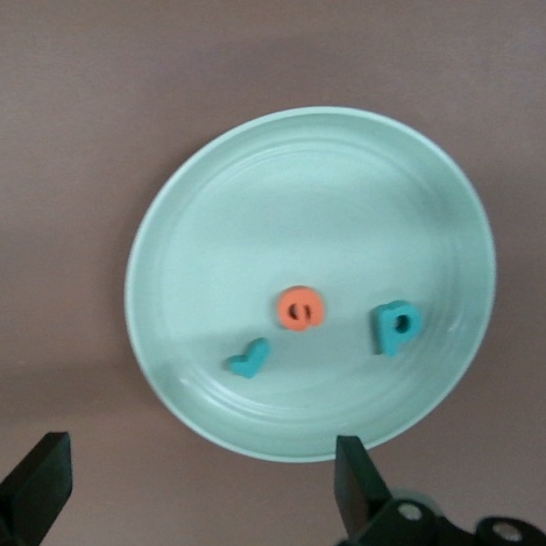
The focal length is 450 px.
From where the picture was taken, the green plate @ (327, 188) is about 24.4 centimetres away.
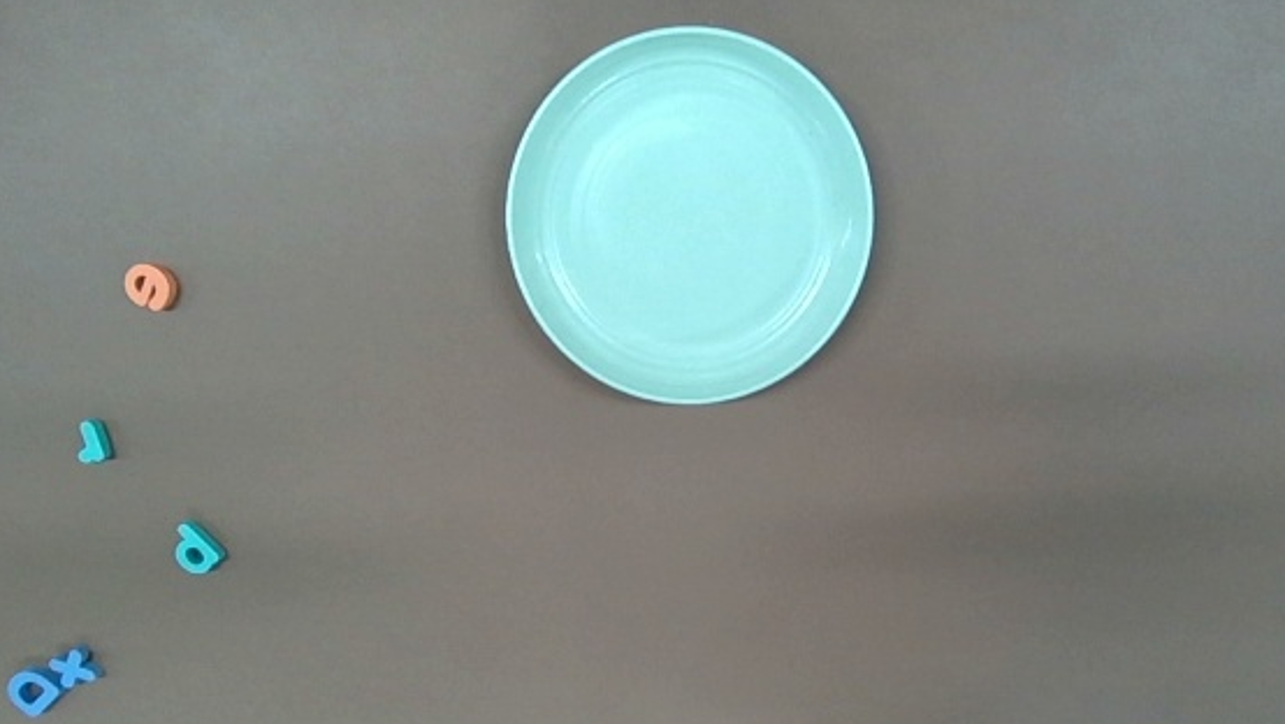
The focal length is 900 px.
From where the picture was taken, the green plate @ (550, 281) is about 50.6 centimetres away.
